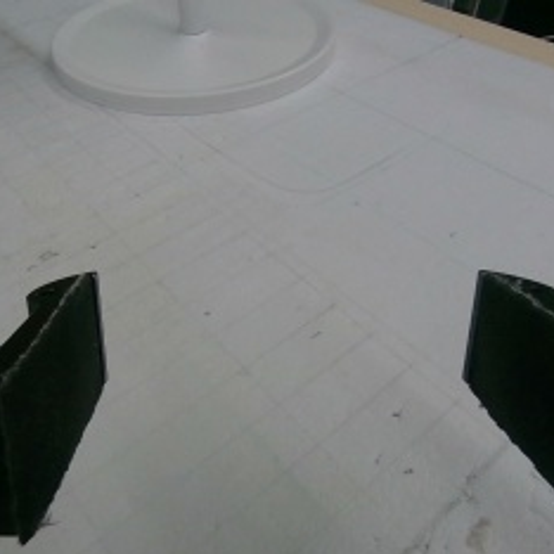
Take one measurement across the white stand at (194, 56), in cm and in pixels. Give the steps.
True span ≈ 19.4 cm
Opposite edges: (53, 56), (330, 56)
Span in the image = 330 - 53 = 277 px
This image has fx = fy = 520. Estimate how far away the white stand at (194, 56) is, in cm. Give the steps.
Distance from the camera = focal length · true span / span in the image = 520 · 19.4 / 277 = 36.4 cm
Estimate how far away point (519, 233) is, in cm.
23.3
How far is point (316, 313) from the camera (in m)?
0.21
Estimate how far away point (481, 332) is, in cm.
10.1
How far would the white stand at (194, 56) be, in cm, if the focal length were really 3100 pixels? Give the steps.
Distance from the camera = focal length · true span / span in the image = 3100 · 19.4 / 277 = 217.1 cm
